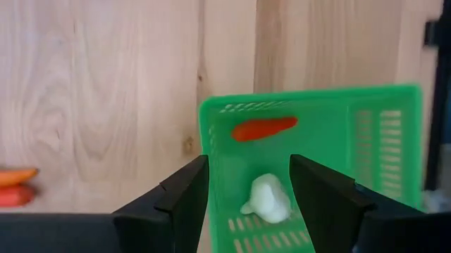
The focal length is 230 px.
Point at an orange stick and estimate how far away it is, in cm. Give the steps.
Position in the image: (254, 129)
Edge pixels: (232, 133), (296, 121)
Apparent size = sqrt((296 - 232)**2 + (133 - 121)**2) = 65 px
Actual size ~ 5.7 cm
Distance from the camera = focal length * actual size / apparent size = 230 * 5.7 / 65 = 20.2 cm
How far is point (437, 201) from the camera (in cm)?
23.1
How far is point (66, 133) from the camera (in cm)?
17.0
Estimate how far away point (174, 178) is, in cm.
7.8
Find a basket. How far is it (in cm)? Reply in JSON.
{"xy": [354, 133], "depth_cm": 20.7}
